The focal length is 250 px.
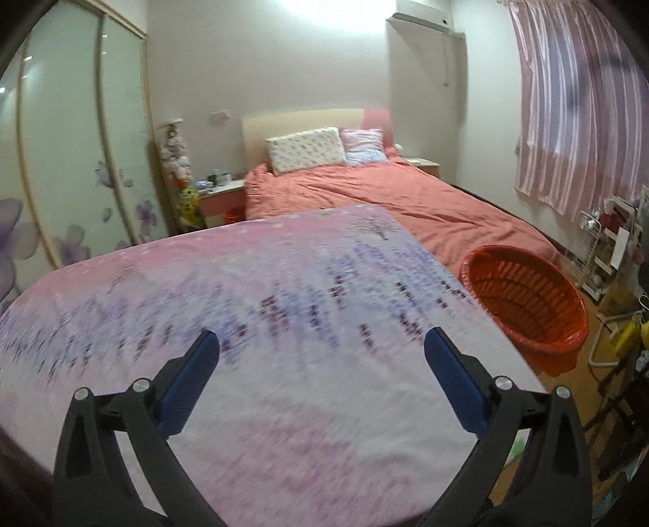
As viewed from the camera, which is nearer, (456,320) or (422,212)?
(456,320)

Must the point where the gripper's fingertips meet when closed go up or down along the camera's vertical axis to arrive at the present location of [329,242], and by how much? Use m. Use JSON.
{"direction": "up", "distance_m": 0.074}

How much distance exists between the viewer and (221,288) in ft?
1.19

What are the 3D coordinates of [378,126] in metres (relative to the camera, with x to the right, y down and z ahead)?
(0.572, -1.416, 2.250)

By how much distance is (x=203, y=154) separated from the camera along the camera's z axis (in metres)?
2.02

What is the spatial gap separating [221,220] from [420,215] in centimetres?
165.2

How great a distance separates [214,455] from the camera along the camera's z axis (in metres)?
0.16

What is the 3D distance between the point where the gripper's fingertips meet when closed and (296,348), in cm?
14.9

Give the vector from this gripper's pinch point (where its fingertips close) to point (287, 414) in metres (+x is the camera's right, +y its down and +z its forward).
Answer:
(-0.033, 0.103, 0.068)

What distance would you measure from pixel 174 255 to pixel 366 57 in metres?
2.66

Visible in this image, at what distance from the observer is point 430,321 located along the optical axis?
0.921 feet

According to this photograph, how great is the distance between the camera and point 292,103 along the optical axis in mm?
2016

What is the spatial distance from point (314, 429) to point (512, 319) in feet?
1.75

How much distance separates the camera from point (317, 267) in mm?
394

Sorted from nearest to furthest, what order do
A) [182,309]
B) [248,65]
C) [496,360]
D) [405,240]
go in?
[496,360]
[182,309]
[405,240]
[248,65]

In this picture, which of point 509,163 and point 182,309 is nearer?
point 182,309

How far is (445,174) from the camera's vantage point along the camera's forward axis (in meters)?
2.86

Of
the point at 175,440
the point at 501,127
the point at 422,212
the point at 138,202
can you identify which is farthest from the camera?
the point at 501,127

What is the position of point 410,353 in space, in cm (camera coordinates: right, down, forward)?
(9.4, 9.6, 24.5)

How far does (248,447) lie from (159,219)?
7.591 ft

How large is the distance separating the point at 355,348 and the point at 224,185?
2.17 meters

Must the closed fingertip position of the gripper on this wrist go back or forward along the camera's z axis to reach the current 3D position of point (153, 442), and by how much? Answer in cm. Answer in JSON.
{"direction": "back", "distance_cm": 8.8}

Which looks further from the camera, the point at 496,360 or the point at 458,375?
the point at 496,360

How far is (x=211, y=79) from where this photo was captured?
5.459ft

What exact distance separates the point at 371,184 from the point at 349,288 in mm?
1488

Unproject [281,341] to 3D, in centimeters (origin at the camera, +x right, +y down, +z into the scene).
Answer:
(-4.7, 8.8, 27.4)

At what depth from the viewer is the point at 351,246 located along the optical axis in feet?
1.44
